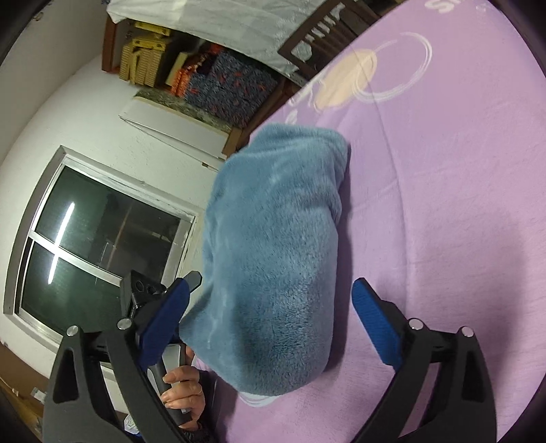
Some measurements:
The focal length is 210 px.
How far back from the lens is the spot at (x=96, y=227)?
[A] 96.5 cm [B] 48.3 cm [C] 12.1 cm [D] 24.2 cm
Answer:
[A] 96.5 cm
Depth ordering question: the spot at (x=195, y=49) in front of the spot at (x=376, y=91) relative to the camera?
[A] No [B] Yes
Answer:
[A] No
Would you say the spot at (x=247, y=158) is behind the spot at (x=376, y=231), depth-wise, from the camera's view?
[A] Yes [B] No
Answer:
[A] Yes
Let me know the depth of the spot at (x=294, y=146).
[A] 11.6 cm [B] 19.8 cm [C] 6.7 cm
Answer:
[B] 19.8 cm
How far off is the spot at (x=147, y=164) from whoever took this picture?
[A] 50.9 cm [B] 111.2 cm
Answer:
[B] 111.2 cm
